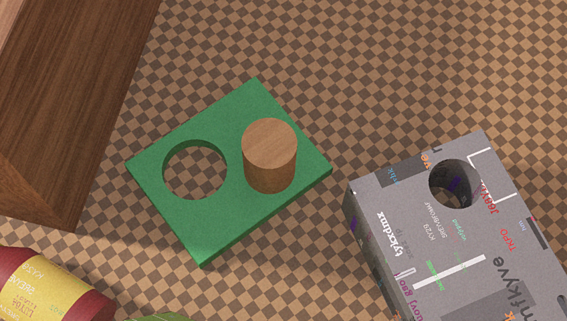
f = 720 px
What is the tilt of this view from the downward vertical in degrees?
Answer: 22
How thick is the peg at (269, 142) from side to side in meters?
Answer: 0.036
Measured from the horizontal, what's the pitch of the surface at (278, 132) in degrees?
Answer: 0
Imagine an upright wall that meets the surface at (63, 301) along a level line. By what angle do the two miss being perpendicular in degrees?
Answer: 13
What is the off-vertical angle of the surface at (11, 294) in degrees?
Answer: 70
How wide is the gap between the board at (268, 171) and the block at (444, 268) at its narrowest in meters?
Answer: 0.024
